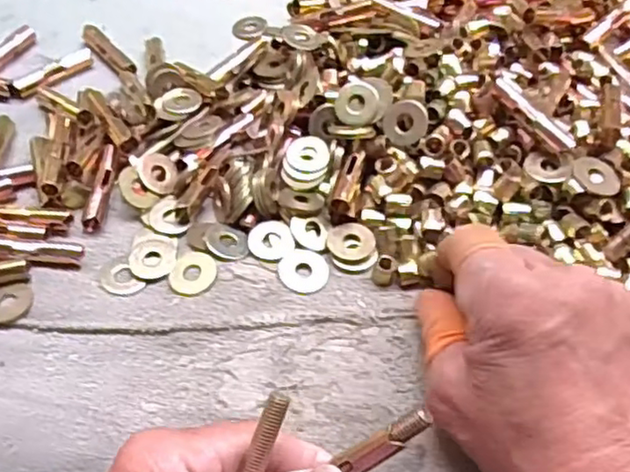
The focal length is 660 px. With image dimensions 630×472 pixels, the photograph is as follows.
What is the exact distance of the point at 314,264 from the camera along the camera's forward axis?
0.301 meters

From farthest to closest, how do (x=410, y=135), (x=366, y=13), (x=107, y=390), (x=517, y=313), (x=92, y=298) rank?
(x=366, y=13)
(x=410, y=135)
(x=92, y=298)
(x=107, y=390)
(x=517, y=313)

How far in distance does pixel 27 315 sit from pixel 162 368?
0.066m

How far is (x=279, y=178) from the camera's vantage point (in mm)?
323

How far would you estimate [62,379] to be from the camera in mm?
261

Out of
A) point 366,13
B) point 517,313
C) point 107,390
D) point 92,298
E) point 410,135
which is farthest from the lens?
point 366,13

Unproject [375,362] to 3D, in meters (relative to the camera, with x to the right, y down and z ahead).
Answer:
(0.025, 0.053, 0.274)

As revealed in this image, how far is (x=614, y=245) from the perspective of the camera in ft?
0.978

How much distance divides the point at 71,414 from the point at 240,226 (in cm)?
11.3

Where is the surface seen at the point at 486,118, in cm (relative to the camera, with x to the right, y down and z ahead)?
(8.2, -5.6, 32.8)

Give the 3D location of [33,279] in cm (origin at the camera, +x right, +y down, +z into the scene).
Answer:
(-12.7, 1.9, 29.0)

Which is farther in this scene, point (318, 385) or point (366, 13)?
point (366, 13)

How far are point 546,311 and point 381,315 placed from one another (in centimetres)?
9.1

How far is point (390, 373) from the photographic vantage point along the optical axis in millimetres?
271

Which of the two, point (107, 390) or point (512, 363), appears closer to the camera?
point (512, 363)

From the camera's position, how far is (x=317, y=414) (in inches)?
10.18

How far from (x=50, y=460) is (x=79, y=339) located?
0.052 metres

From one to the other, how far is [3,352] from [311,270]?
0.451 feet

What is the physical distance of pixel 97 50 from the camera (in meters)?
0.386

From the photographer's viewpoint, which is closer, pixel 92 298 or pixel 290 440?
pixel 290 440

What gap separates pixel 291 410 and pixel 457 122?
155 mm

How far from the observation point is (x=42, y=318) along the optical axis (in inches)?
10.94

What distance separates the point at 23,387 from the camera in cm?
25.8
